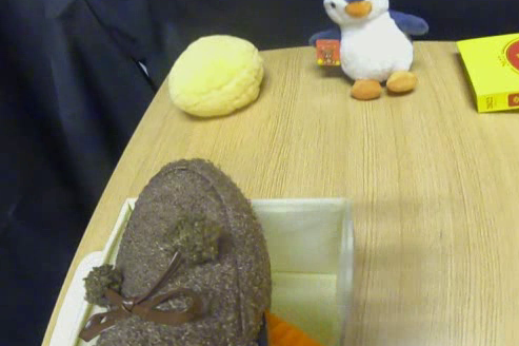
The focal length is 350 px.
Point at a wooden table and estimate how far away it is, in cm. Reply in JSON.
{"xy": [467, 225], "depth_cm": 34.0}
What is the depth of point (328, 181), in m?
0.436
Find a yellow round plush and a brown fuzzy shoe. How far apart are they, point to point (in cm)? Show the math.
Yellow round plush: at (216, 76), depth ≈ 51.3 cm
Brown fuzzy shoe: at (183, 267), depth ≈ 12.7 cm
Difference in the image plane ≈ 21.6 cm
Depth difference = 51.3 - 12.7 = 38.6 cm
Distance = √(difference in the image plane² + depth difference²) = √(21.6² + 38.6²) = 44.2 cm
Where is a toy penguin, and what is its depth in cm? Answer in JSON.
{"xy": [371, 35], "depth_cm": 45.5}
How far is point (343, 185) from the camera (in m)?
0.428
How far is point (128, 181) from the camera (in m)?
0.549
